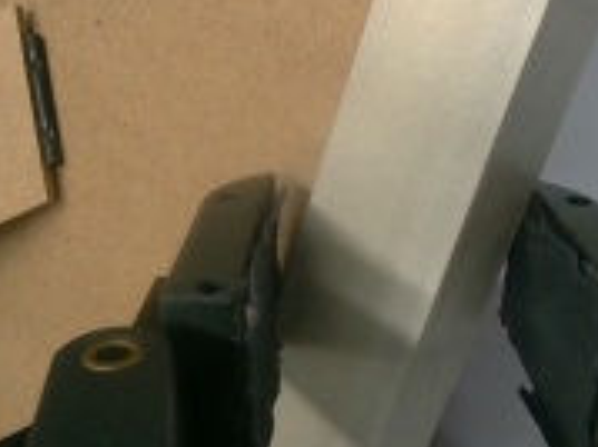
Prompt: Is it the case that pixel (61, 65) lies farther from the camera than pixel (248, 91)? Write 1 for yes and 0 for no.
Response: 1

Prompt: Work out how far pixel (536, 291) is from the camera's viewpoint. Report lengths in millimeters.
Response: 89

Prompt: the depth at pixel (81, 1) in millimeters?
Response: 170

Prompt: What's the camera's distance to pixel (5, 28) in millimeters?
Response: 180

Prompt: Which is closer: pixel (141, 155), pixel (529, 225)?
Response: pixel (529, 225)

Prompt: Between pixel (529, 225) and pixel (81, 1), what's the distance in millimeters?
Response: 124

